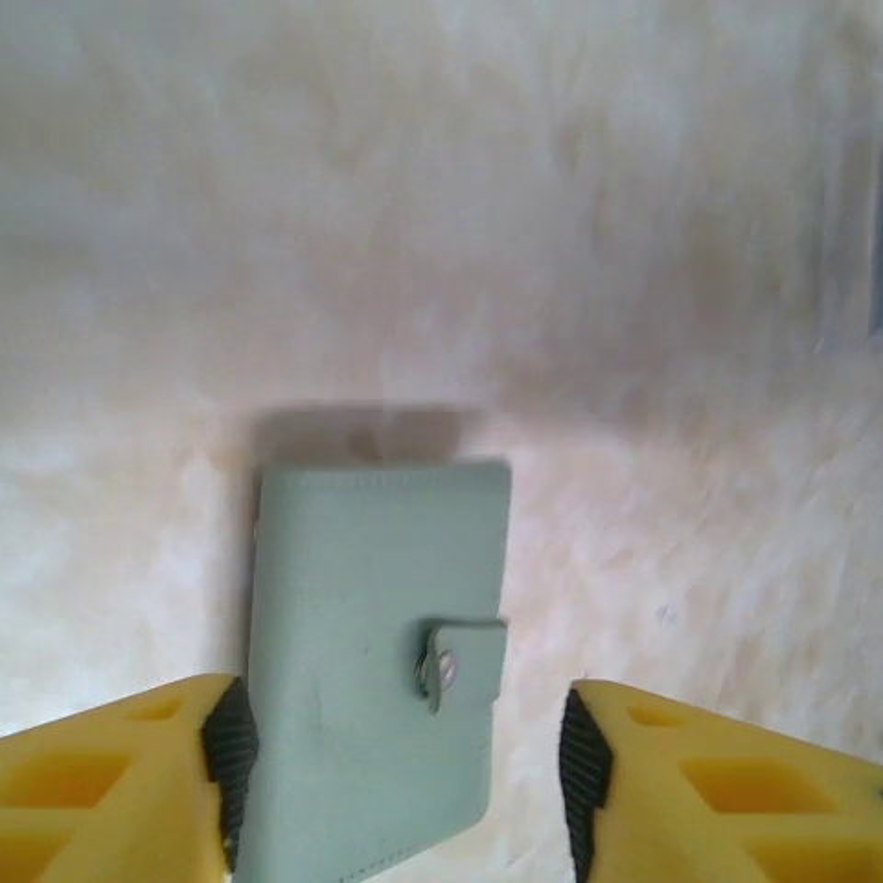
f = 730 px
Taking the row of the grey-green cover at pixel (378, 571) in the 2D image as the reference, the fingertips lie below it.
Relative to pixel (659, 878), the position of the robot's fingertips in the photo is higher.
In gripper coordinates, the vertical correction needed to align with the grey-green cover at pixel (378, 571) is 3.0 centimeters down.
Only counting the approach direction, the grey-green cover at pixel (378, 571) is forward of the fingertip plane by 7.3 centimeters.
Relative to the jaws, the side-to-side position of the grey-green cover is 0.7 centimeters to the left.
